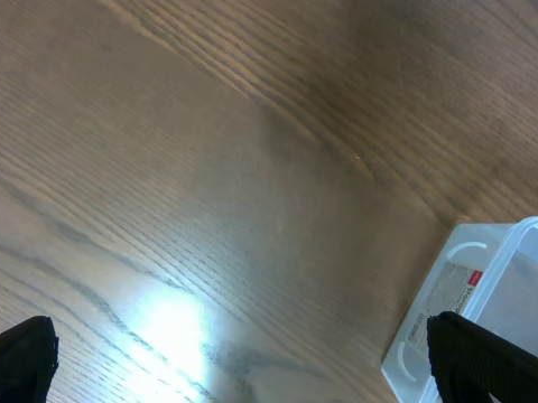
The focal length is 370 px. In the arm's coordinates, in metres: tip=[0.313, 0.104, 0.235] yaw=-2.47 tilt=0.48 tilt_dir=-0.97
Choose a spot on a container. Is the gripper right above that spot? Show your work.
Container: pixel (519, 275)
Spot straight below the gripper: (243, 243)
Offset right in the image ≈ 0.263 m
Offset up in the image ≈ -0.029 m
Image right, in the arm's axes = (cos(yaw), sin(yaw)) = (cos(-2.47), sin(-2.47)) = (-0.783, -0.622)
Image up, in the arm's axes = (-sin(yaw), cos(yaw)) = (0.622, -0.783)
Move = offset right * image right + offset up * image up = 0.263 * (-0.783, -0.622) + (-0.029) * (0.622, -0.783) = (-0.224, -0.141) m
New position = tip + move = (0.313, 0.104) + (-0.224, -0.141) = (0.089, -0.037) m
Distance to move = sqrt((-0.224)^2 + (-0.141)^2) = 0.265 m
Lined up (within 0.02 m)? 0.265 >= 0.02, so no
